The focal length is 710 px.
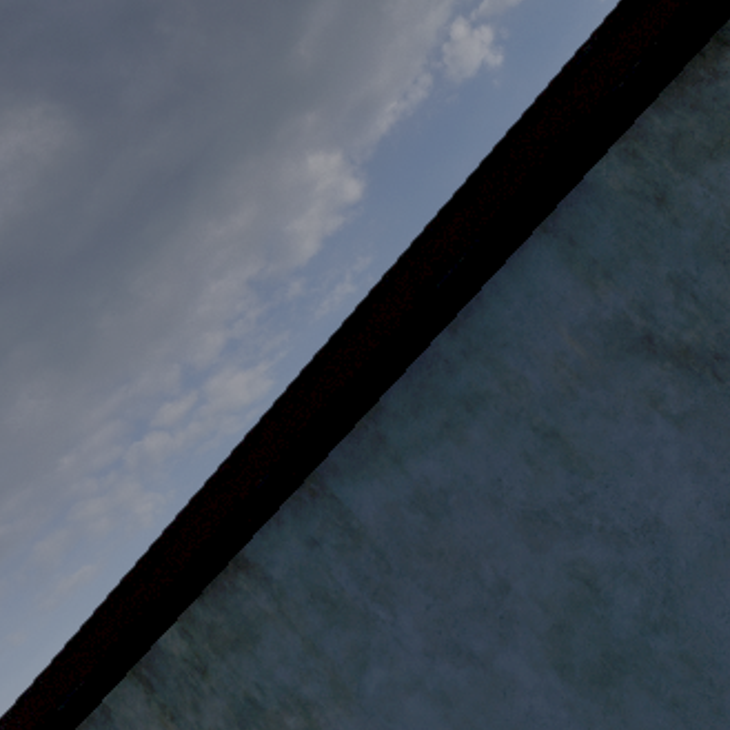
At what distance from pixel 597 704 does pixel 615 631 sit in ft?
0.84

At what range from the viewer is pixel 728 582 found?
7.11ft

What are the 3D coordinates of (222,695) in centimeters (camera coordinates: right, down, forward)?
(-54, 128, 304)

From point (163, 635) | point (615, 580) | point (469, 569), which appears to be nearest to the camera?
point (615, 580)

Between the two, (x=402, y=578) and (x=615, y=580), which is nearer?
(x=615, y=580)

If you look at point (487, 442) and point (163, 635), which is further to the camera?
point (163, 635)

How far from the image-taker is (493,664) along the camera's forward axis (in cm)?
253

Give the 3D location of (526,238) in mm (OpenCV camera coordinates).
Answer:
(535, -420, 2246)

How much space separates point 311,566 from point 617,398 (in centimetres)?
130

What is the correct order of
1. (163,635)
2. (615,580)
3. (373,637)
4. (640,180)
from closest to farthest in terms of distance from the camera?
(640,180)
(615,580)
(373,637)
(163,635)

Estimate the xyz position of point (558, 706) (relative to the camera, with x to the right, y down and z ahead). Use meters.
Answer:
(0.65, 1.10, 2.45)

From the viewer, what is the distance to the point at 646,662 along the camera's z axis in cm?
231

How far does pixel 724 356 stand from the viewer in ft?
6.77

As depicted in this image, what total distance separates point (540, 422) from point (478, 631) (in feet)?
2.50

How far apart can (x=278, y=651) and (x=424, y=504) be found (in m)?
0.87

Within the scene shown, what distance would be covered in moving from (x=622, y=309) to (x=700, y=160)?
0.50 metres

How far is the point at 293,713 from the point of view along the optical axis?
9.53ft

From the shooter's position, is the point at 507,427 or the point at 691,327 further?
the point at 507,427

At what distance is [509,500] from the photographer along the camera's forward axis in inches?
95.0

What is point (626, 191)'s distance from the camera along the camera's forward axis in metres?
2.10

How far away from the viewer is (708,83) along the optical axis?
1953 millimetres

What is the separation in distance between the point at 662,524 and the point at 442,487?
713 mm

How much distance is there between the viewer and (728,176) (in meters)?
1.98
